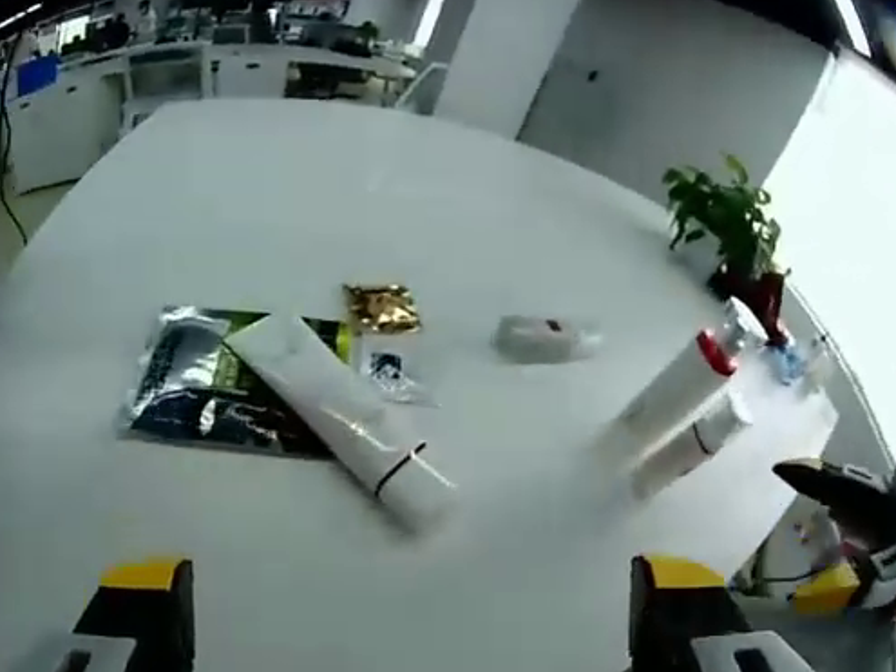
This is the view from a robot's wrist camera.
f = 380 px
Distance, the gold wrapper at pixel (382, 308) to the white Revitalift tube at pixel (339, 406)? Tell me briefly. 13 centimetres or so.
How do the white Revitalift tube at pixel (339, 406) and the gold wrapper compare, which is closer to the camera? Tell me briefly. The white Revitalift tube is the nearer one.
